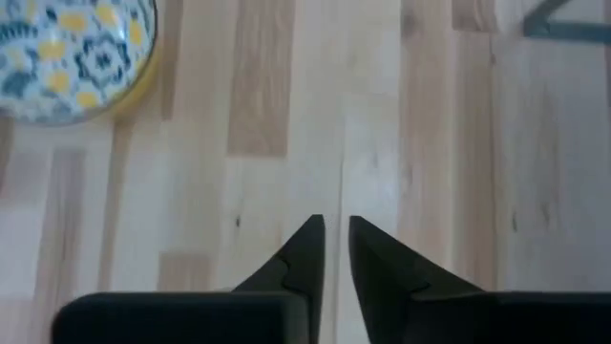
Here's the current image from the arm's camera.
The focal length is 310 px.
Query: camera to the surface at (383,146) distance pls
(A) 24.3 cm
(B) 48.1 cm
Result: (A) 24.3 cm
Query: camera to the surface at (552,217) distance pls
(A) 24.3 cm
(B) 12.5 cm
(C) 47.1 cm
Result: (A) 24.3 cm
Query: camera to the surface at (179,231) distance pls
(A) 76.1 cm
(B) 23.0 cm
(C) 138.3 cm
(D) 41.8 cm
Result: (B) 23.0 cm
